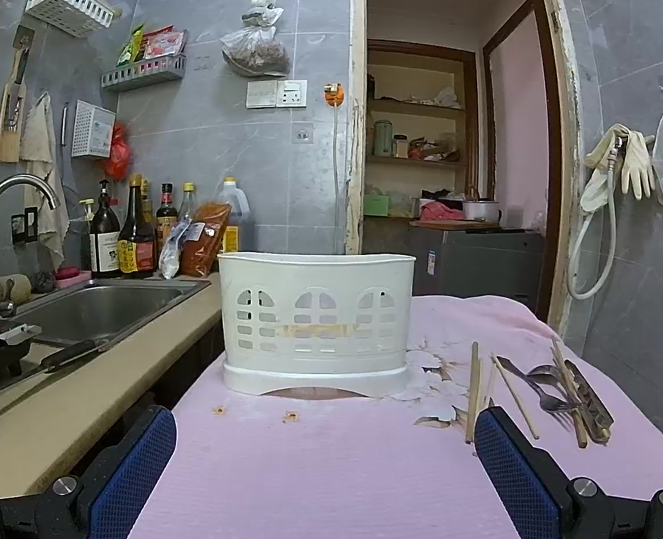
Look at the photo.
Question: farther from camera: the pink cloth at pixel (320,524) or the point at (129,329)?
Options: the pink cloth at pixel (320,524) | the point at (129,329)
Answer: the point at (129,329)

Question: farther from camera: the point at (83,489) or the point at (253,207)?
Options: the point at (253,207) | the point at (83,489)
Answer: the point at (253,207)

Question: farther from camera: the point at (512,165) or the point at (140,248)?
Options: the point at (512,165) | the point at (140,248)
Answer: the point at (512,165)

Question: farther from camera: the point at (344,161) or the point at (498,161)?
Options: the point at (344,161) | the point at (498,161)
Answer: the point at (498,161)

